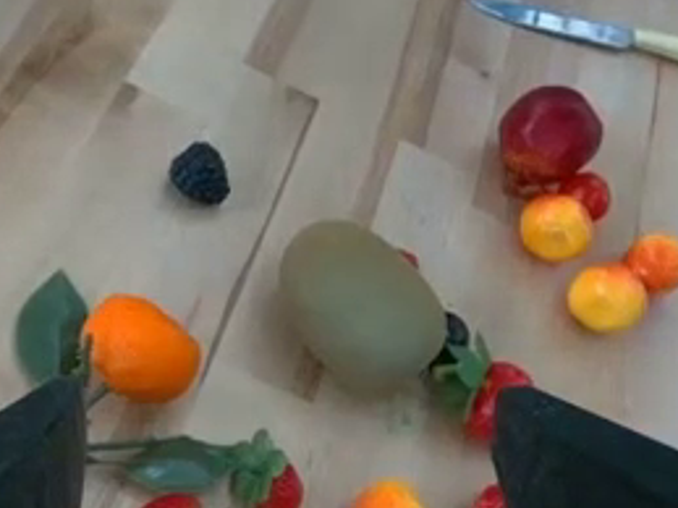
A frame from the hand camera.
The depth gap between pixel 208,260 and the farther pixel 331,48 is nine centimetres.
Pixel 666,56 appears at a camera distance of fifty-five centimetres.
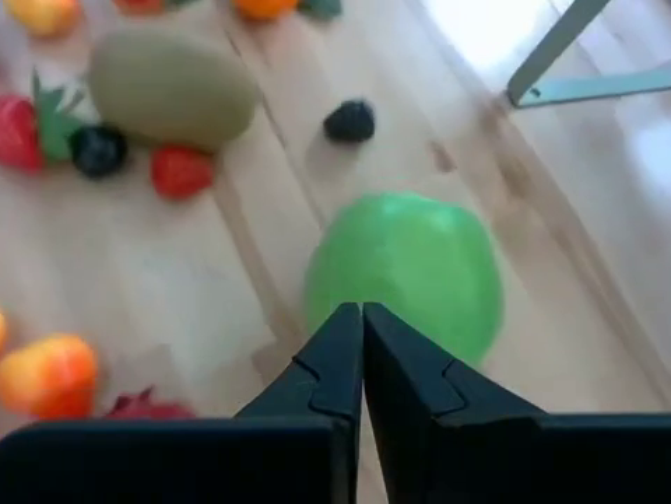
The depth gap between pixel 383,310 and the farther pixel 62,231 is ten centimetres.
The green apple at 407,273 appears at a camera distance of sixteen centimetres.
